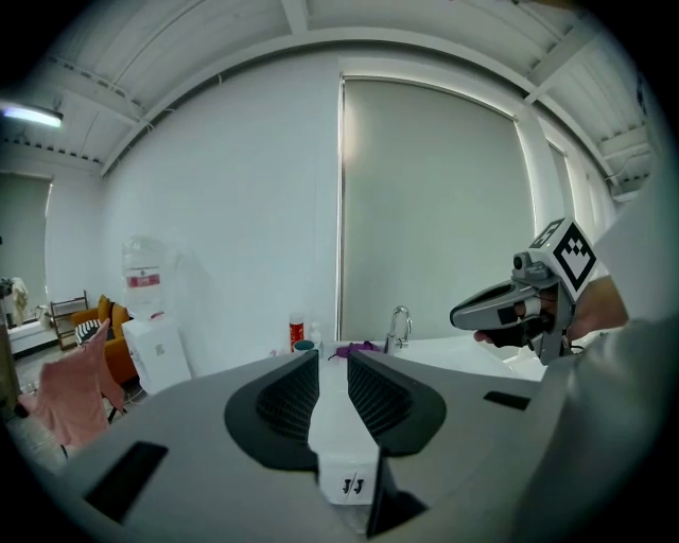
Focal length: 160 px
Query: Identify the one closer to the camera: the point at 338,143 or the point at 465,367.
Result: the point at 465,367
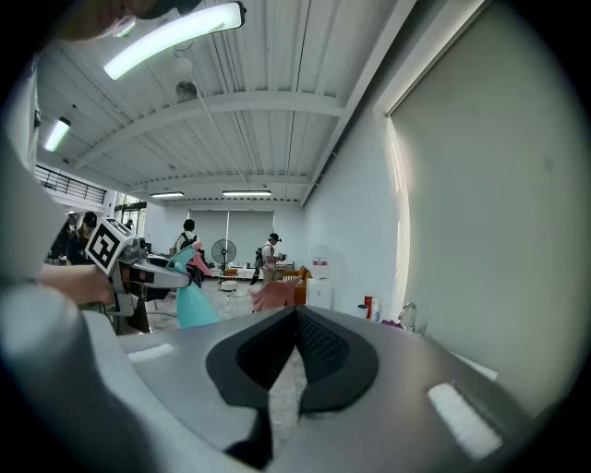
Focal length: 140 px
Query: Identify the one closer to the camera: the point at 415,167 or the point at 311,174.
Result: the point at 415,167
